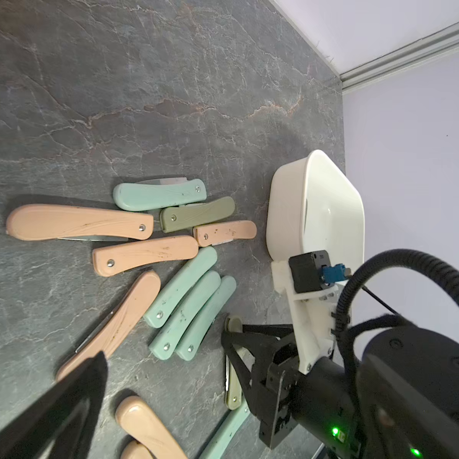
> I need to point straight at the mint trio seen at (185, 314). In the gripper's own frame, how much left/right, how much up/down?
3.7 cm to the left, 9.6 cm down.
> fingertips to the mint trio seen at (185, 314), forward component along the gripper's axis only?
12.4 cm.
